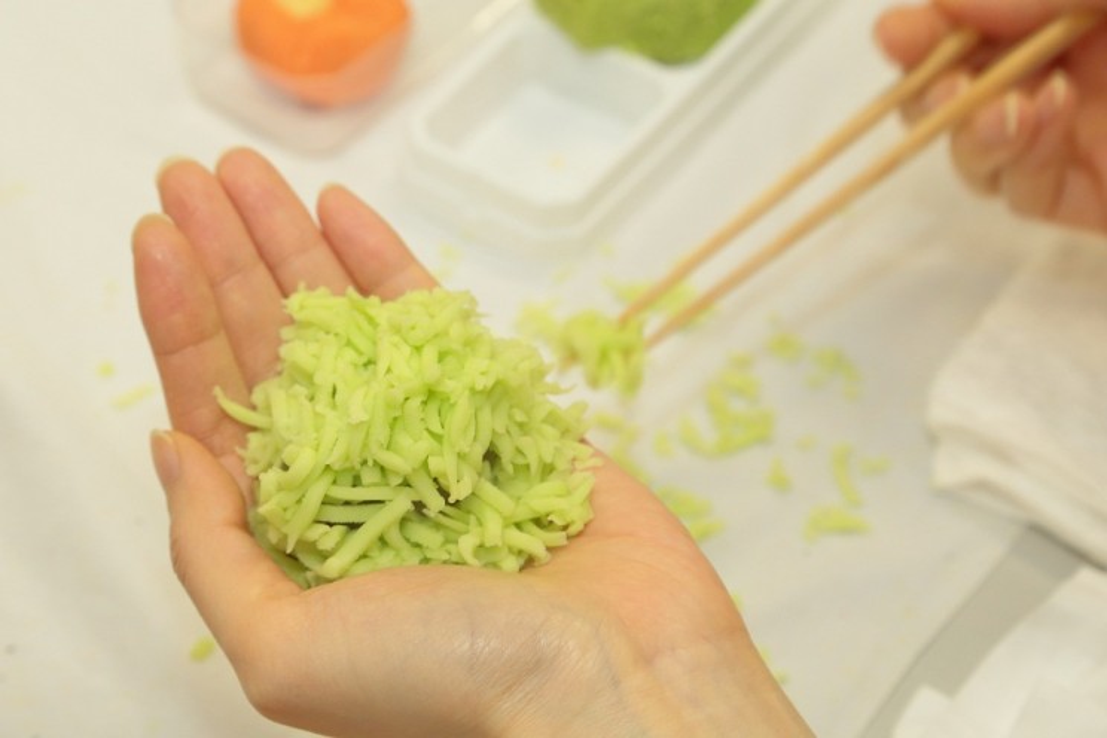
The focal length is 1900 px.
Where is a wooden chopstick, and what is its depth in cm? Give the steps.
Position in the image: (902, 153)
Endpoints: (647, 345), (1094, 11)
Apparent span = sqrt((1094 - 647)^2 + (345 - 11)^2) = 558 px
Actual span: about 15.0 cm
Depth = focal length * actual span / apparent span = 1900 * 15.0 / 558 = 51.1 cm
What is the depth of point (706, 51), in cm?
59.1
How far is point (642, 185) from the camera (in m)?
0.572
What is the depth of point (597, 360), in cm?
50.3
